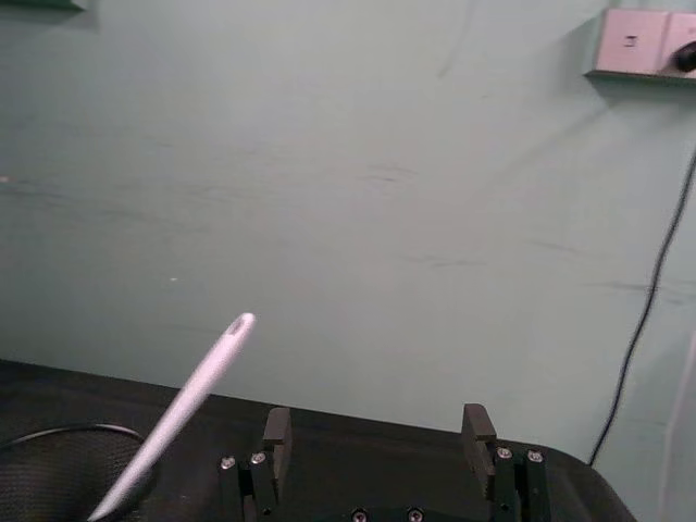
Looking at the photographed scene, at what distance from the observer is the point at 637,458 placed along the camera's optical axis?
818 millimetres

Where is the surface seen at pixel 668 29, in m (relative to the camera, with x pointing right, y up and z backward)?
(0.476, 0.345, -0.632)

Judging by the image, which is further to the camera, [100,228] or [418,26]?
[100,228]

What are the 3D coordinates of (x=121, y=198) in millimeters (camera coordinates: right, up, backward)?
(-408, 114, -767)

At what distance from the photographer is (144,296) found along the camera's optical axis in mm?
800

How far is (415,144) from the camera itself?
72.0cm

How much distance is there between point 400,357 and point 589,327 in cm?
34.4

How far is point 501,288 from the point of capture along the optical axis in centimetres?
76.0

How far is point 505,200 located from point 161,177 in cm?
60.1

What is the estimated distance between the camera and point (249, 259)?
30.49 inches

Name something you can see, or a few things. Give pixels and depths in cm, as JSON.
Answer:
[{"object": "spoon handle", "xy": [194, 395], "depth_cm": 23.8}]

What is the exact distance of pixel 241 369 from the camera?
0.817m

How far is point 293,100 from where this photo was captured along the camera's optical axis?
718 millimetres

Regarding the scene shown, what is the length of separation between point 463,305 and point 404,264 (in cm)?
13.1

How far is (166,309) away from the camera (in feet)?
2.632

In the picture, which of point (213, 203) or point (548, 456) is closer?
point (548, 456)

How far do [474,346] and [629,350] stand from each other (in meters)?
0.266

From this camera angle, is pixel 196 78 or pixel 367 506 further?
pixel 196 78
